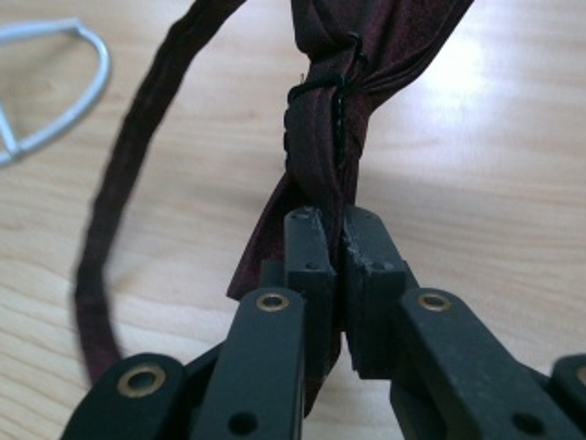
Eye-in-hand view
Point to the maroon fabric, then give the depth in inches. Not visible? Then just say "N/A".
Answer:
(341,138), 3.9 inches
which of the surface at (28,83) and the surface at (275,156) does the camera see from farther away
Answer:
the surface at (28,83)
